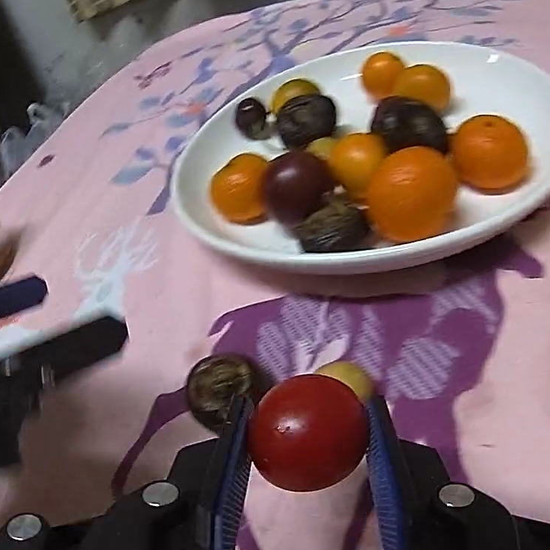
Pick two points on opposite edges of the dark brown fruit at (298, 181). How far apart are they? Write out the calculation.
Real size ≈ 3.8 cm
Endpoints: (266, 207), (323, 162)
Size in pixels = √((323 - 266)² + (207 - 162)²) = 73 px
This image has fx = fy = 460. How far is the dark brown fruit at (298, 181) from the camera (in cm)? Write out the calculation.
Depth = focal length · real size / size in pixels = 460 · 3.8 / 73 = 23.9 cm
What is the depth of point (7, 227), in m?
0.418
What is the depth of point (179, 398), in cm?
21.1
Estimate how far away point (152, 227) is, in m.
0.315
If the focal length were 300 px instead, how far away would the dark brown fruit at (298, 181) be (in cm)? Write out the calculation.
Depth = focal length · real size / size in pixels = 300 · 3.8 / 73 = 15.6 cm
